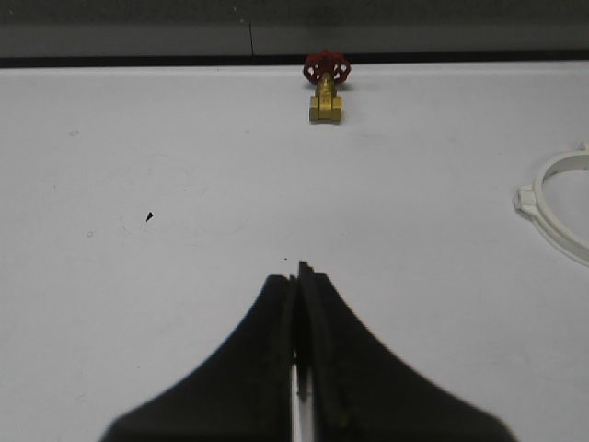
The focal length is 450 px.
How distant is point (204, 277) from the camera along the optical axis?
0.376 meters

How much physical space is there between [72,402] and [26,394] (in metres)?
0.035

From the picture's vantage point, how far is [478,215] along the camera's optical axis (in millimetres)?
410

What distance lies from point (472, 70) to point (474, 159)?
153mm

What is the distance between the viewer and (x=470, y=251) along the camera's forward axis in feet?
1.263

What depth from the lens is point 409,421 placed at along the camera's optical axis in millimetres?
59

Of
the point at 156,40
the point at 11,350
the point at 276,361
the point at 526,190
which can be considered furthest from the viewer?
the point at 156,40

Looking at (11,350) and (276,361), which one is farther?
(11,350)

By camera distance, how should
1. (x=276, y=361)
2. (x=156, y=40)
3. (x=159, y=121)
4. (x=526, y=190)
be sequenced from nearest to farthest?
(x=276, y=361) < (x=526, y=190) < (x=159, y=121) < (x=156, y=40)

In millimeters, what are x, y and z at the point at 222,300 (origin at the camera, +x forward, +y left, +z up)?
(362, 58, -80)

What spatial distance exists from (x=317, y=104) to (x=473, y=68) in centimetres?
21.1

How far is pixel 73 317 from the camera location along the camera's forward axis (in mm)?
355

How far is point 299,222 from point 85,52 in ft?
1.196

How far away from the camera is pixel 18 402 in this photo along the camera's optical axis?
0.314 meters

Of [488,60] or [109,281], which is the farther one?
[488,60]

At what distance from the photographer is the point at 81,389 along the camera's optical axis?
0.319m

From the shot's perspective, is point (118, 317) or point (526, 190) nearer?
point (118, 317)

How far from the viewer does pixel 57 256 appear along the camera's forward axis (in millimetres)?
391

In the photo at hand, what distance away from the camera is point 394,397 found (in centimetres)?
6.5

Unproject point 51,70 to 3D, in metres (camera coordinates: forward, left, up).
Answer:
(0.566, 0.303, 0.162)

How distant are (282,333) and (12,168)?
472mm

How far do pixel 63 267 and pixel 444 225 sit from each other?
1.086 feet

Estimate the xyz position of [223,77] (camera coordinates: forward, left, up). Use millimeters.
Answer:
(551, 88, 149)
